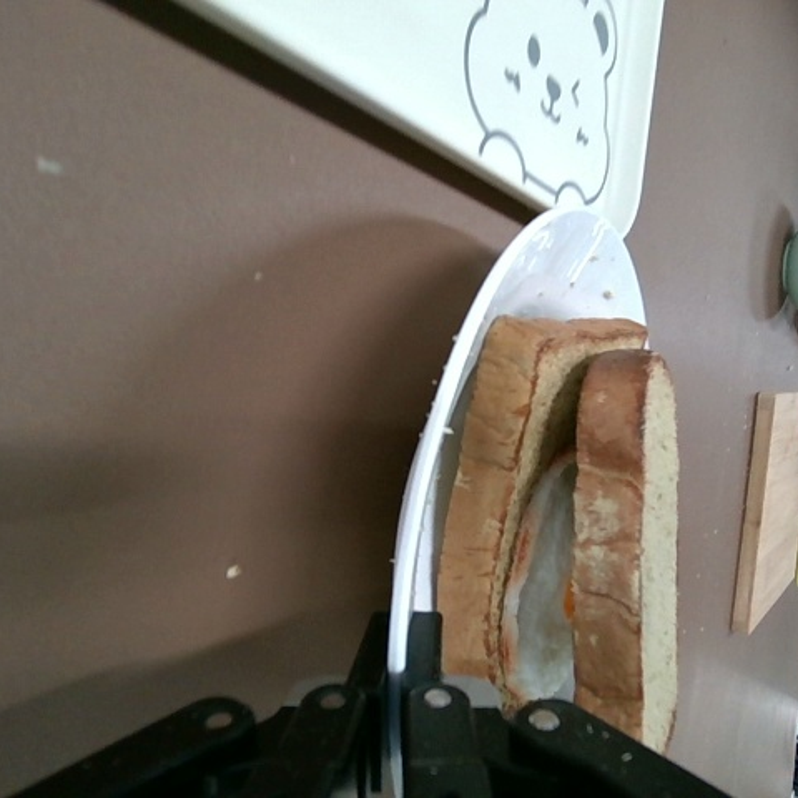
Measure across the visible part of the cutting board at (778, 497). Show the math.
Actual size: about 23.5 cm
Endpoints: (766, 610), (791, 393)
Apparent size = sqrt((791 - 766)^2 + (610 - 393)^2) = 218 px
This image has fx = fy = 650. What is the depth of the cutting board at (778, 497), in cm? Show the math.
Distance from the camera = focal length * actual size / apparent size = 650 * 23.5 / 218 = 70.1 cm
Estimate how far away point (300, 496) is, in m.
0.180
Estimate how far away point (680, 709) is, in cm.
51.2
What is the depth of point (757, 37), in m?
0.487
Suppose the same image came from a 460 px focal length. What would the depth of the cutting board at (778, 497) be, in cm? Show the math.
Distance from the camera = focal length * actual size / apparent size = 460 * 23.5 / 218 = 49.6 cm
